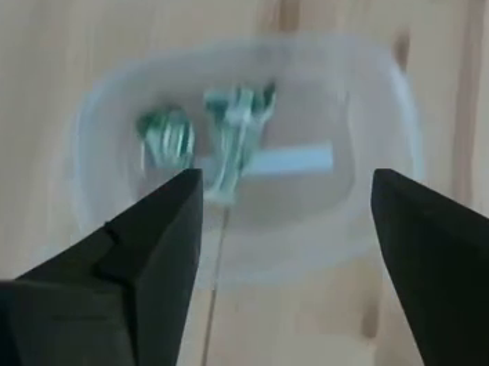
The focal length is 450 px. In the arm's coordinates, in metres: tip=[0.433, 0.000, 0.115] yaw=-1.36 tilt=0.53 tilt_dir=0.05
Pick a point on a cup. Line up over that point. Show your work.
Cup: pixel (293, 223)
Where the gripper would land: (254, 191)
Gap right in the image ≈ 0.020 m
Gap up in the image ≈ -0.017 m
Image right, in the arm's axes = (cos(yaw), sin(yaw)) = (cos(-1.36), sin(-1.36)) = (0.209, -0.978)
Image up, in the arm's axes = (-sin(yaw), cos(yaw)) = (0.978, 0.209)
Move = gap right * image right + gap up * image up = 0.020 * (0.209, -0.978) + (-0.017) * (0.978, 0.209) = (-0.012, -0.023) m
New position = tip + move = (0.433, 0.000) + (-0.012, -0.023) = (0.421, -0.023) m
Distance to move = sqrt((-0.012)^2 + (-0.023)^2) = 0.026 m
Lined up before moving (within 0.02 m)? 0.026 >= 0.02, so no
